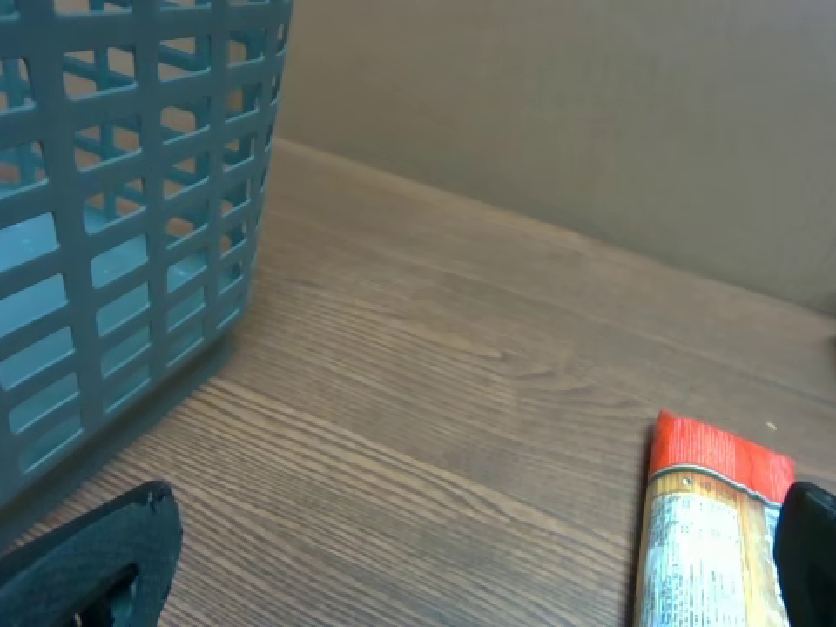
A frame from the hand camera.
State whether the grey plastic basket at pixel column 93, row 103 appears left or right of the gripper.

Left, judging by the image.

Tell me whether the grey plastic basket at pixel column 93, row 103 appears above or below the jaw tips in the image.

In the image, the grey plastic basket at pixel column 93, row 103 is above the jaw tips.

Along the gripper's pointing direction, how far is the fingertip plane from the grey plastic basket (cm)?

Looks like 11.0 centimetres.

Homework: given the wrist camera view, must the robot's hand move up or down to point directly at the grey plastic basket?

Nudge it up.

